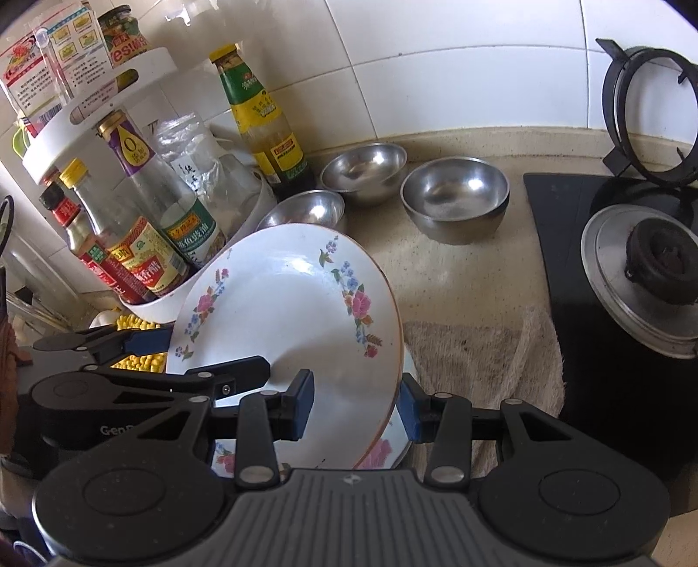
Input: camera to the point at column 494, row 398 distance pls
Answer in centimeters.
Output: 21 cm.
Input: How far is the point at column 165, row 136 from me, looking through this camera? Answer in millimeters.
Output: 333 mm.
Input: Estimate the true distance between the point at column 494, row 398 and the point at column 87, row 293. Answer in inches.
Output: 27 in.
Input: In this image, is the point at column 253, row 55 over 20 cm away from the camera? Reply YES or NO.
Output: YES.
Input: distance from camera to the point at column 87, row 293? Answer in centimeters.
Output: 48 cm.
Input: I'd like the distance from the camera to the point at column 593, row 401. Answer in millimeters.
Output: 186 mm.
